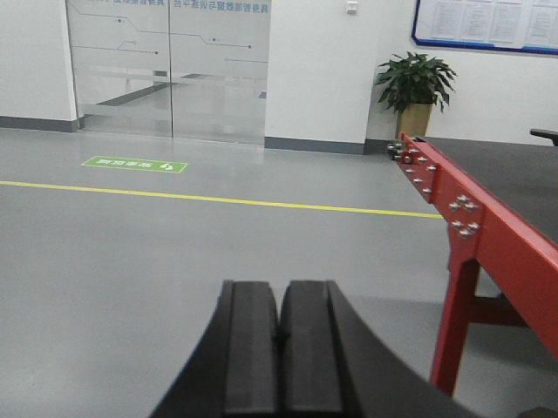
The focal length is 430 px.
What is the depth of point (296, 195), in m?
2.902
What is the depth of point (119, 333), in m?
1.480
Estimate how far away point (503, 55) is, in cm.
388.4
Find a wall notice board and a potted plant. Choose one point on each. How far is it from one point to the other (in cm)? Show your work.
Wall notice board: at (500, 25), depth ≈ 385.9 cm
Potted plant: at (417, 78), depth ≈ 370.3 cm
Offset in the image plane ≈ 93.8 cm
Depth offset = 385.9 - 370.3 = 15.6 cm
Straight-line distance = √(offset in the image plane² + depth offset²) = √(93.8² + 15.6²) = 95.1 cm
